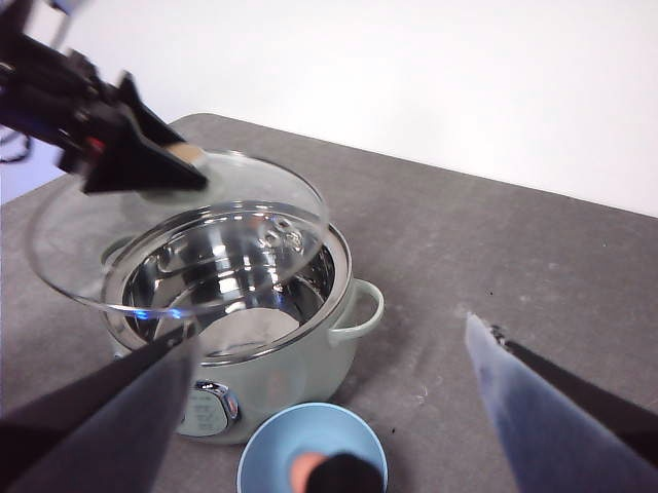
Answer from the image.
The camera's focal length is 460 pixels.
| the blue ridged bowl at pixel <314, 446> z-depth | 42.5 cm. |
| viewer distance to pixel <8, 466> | 6.3 cm. |
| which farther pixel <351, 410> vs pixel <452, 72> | Pixel <452, 72>. |
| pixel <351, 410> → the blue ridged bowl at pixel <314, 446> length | 6.3 cm. |
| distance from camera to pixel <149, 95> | 113.6 cm. |
